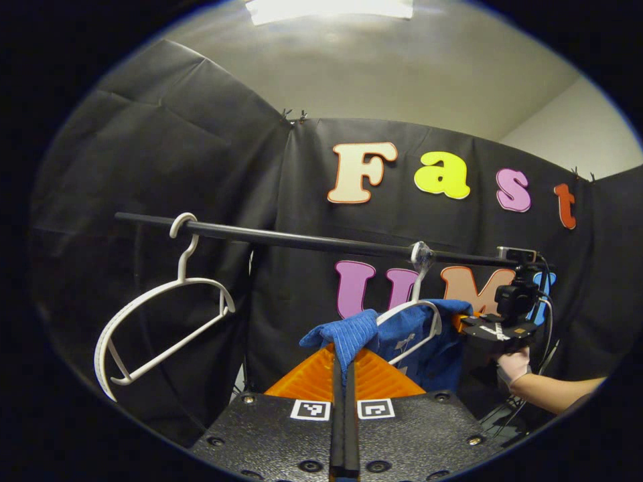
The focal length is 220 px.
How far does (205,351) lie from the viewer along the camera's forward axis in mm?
611

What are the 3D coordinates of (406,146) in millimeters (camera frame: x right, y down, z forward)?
(343, -451, 764)

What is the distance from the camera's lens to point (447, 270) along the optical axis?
624mm

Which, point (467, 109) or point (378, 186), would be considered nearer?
point (378, 186)

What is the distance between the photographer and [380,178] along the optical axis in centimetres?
77.3

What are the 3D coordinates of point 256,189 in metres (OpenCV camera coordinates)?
(-0.268, -0.240, 0.828)

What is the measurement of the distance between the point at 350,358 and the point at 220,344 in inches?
31.91

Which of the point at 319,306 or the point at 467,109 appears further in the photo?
the point at 467,109

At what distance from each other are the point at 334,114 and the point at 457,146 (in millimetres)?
685

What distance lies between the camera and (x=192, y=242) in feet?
0.82

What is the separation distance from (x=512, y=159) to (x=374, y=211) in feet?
2.38

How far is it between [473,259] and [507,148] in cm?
87.6

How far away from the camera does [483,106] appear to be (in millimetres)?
1145

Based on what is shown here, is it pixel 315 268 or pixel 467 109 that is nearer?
pixel 315 268

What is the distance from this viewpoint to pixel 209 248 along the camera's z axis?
2.211ft

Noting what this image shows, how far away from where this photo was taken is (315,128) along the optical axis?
36.19 inches

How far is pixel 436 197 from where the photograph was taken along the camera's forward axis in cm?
69.9
